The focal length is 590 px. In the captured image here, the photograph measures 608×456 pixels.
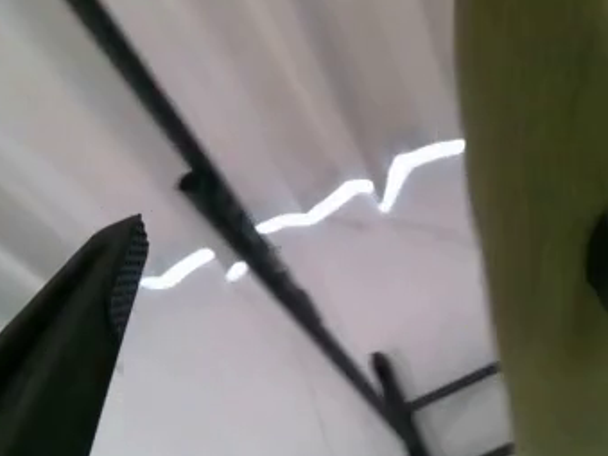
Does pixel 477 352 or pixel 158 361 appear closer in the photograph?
pixel 477 352

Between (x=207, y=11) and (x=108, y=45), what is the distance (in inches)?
28.75

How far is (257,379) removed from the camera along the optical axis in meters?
1.210

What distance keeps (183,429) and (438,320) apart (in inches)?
22.42

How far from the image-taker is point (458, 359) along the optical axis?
1063mm

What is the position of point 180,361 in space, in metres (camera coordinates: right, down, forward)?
(-0.277, 0.303, 1.316)

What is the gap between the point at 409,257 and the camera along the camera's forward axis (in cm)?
125.2

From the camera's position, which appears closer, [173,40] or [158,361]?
[173,40]

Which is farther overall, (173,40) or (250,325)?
(250,325)

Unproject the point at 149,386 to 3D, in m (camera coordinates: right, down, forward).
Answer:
(-0.344, 0.358, 1.306)

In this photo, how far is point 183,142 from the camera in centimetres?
45.5

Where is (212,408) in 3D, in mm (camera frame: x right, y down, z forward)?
(-188, 377, 1207)

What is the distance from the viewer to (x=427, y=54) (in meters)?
1.221

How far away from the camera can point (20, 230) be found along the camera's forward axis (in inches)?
48.36

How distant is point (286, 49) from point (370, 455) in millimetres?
776

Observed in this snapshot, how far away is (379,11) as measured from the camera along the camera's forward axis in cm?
113.8

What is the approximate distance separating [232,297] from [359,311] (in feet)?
1.077

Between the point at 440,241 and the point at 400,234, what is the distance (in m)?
0.096

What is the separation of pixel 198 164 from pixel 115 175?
79.3 centimetres

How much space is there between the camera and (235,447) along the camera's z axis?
1.127 metres

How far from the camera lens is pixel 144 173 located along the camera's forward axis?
1.205m
